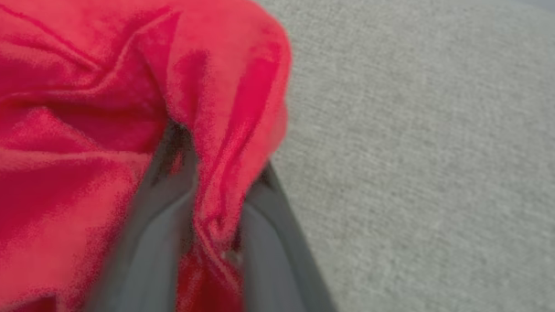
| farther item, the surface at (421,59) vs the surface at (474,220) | The surface at (421,59). |
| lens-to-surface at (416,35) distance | 21.0 cm. |
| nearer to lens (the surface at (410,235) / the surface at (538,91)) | The surface at (410,235). |
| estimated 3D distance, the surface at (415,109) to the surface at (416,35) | 4.8 cm. |
